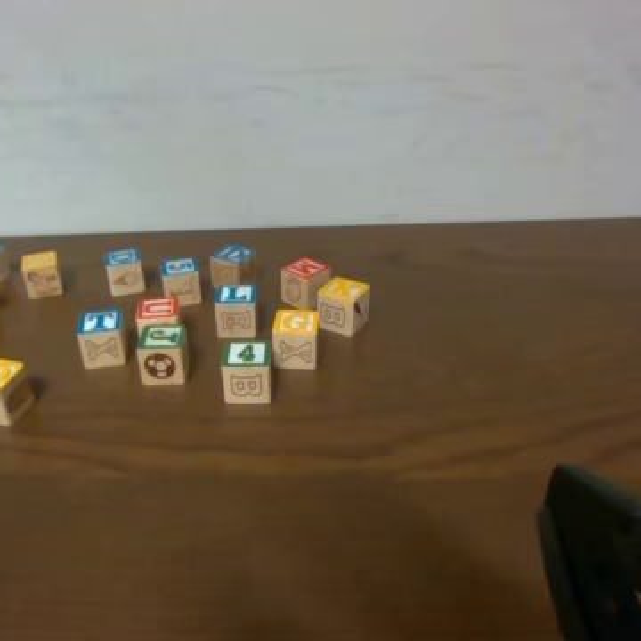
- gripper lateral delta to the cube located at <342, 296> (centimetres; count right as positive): 7.6
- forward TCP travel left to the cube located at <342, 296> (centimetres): 32.3
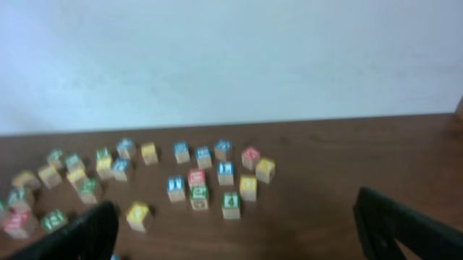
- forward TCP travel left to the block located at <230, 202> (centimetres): 24.9
